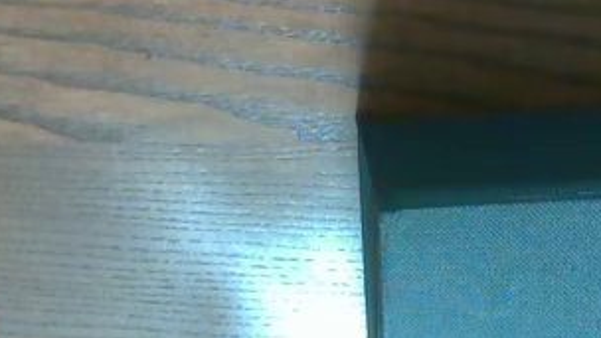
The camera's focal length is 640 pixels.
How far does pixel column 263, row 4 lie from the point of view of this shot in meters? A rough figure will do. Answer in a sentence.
It's roughly 0.22 meters from the lens.
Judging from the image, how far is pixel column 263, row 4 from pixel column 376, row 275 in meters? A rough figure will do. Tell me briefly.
Estimated: 0.11 meters.
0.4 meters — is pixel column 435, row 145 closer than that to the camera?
yes
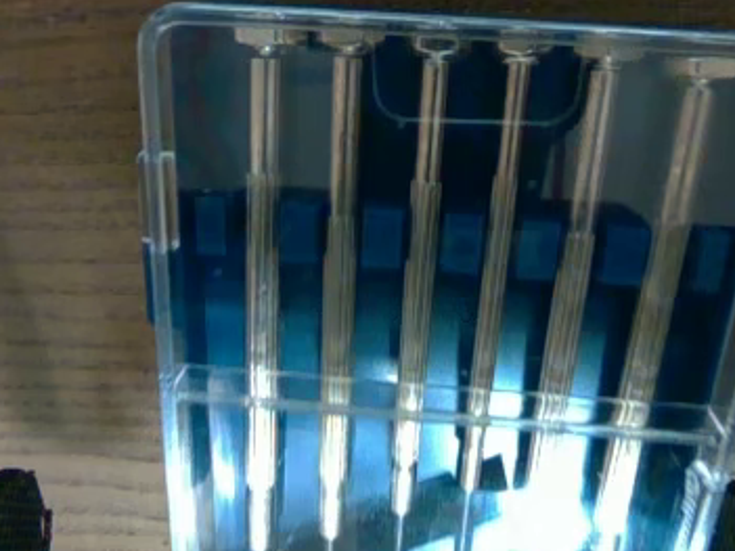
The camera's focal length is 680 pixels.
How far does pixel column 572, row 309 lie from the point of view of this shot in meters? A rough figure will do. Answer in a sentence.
It's roughly 0.09 meters from the lens.
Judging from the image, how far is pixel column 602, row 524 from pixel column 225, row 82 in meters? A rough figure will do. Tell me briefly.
Estimated: 0.08 meters.
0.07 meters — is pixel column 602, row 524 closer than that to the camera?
no
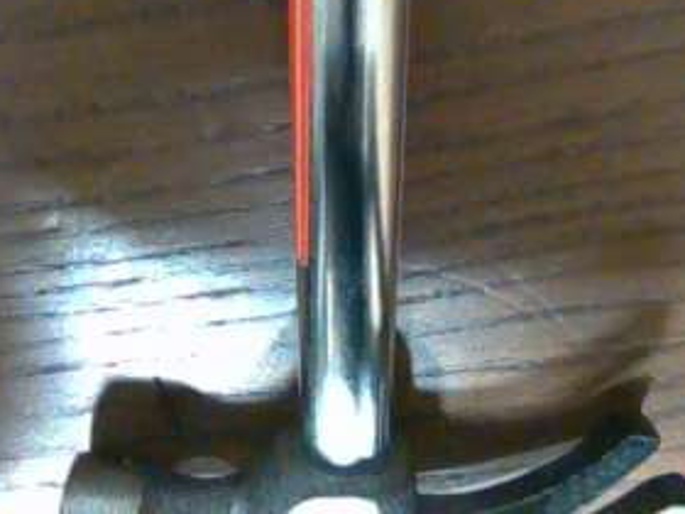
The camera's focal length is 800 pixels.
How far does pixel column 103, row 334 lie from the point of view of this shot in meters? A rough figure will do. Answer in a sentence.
It's roughly 0.09 meters from the lens.
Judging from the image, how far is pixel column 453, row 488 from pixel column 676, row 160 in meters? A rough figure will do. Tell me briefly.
Estimated: 0.05 meters.
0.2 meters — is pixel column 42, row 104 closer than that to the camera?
yes
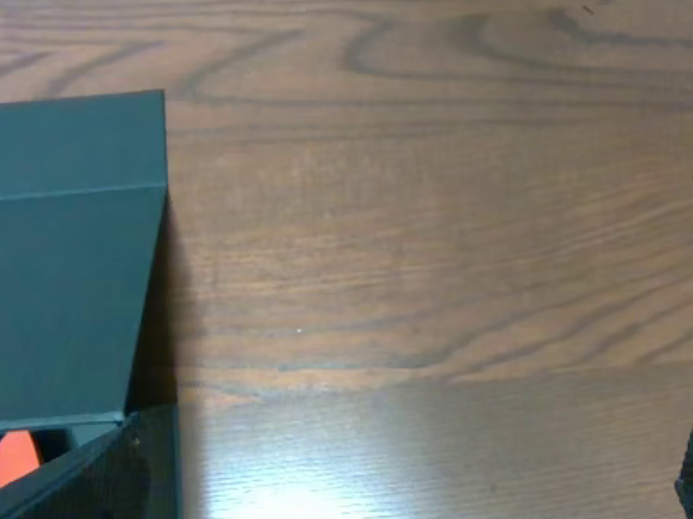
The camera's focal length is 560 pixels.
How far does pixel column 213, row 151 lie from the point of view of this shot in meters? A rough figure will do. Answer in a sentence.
It's roughly 0.45 meters from the lens.
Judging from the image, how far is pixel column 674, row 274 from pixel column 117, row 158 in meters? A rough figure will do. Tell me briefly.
Estimated: 0.44 meters.
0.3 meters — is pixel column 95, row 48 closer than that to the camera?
no
